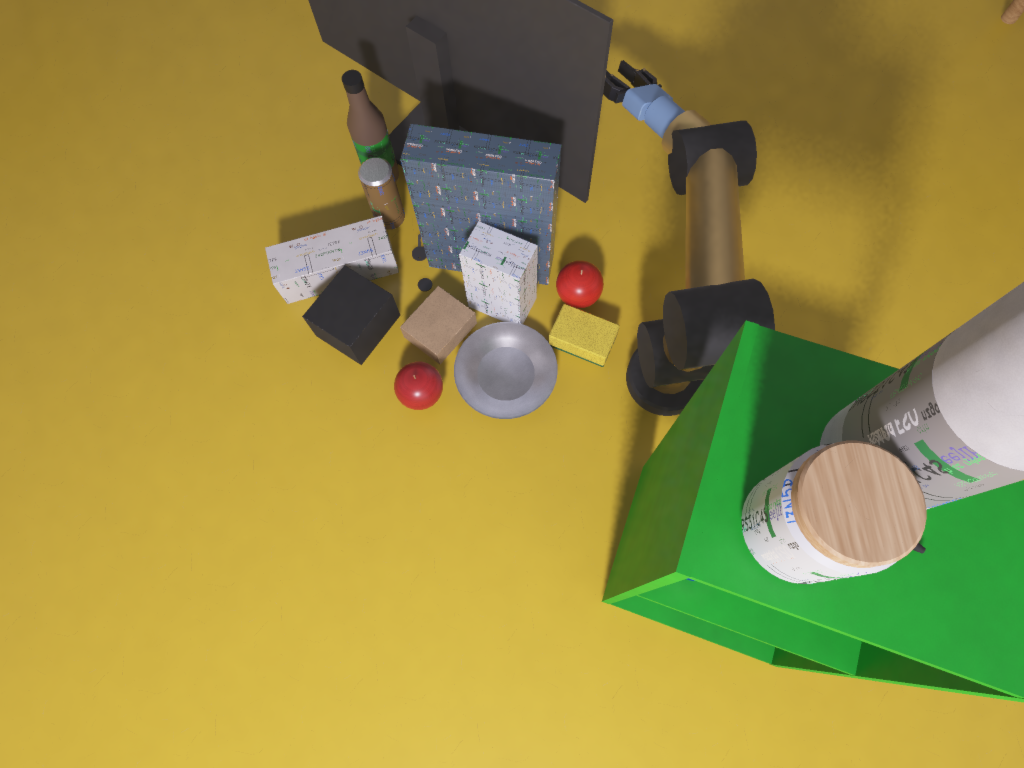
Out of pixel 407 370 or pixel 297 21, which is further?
pixel 297 21

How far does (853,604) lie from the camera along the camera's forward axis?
48.8cm

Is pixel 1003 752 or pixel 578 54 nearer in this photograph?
pixel 578 54

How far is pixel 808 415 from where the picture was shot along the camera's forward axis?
0.534 m

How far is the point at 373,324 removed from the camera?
3.548 ft

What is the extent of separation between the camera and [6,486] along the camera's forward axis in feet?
3.516

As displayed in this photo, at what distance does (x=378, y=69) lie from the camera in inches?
47.14

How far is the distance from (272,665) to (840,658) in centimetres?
73.0

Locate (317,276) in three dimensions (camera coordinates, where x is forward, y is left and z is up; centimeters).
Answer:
(111.6, 31.1, 17.2)

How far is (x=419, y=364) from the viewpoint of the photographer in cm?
105.8

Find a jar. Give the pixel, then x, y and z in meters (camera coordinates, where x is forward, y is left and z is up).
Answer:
[834,514], at (0.400, -0.185, -0.075)

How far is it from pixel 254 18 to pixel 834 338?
1238 millimetres

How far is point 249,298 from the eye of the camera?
1170mm

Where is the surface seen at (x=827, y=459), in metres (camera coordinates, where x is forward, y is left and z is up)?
(0.411, -0.186, -0.044)

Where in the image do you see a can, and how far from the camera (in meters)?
(382,191), 1.103 meters

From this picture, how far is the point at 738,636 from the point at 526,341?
531 millimetres

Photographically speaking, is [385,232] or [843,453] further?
[385,232]

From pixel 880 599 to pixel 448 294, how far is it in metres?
0.782

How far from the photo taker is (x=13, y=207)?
1.241 meters
